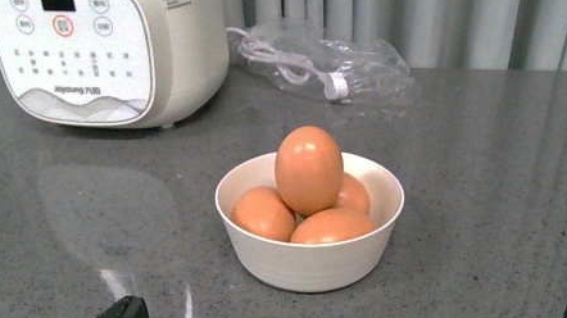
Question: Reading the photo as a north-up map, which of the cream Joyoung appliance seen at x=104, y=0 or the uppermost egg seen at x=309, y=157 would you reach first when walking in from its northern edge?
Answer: the cream Joyoung appliance

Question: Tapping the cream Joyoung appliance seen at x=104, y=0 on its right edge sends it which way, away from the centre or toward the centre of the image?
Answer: away from the centre

